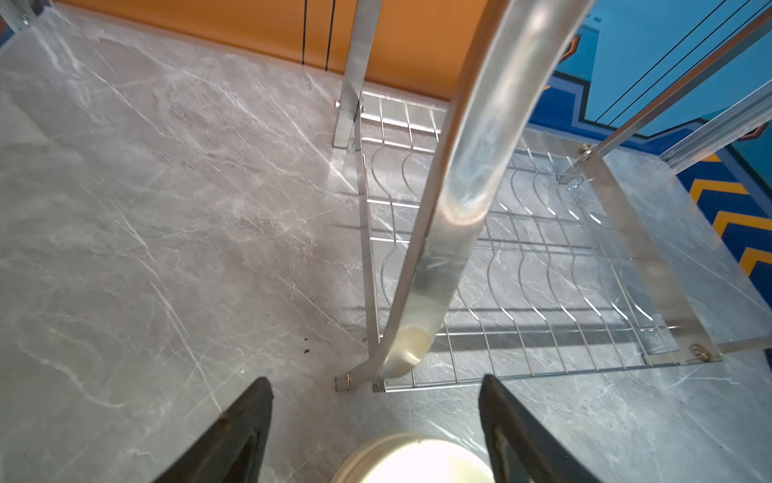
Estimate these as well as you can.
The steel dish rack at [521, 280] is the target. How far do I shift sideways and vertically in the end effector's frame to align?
177 mm to the right and 107 mm down

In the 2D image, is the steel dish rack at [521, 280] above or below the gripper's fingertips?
above

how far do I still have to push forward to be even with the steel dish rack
about 212 mm

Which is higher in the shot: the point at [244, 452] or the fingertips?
the fingertips

